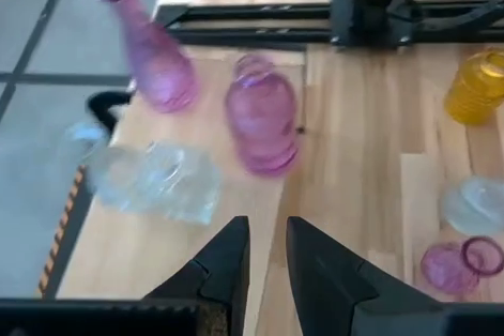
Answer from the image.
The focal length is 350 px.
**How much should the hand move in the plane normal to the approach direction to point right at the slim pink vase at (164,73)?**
Left: 0.091 m / up: 0.029 m

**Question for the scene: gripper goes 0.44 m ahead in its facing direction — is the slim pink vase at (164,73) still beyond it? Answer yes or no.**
No

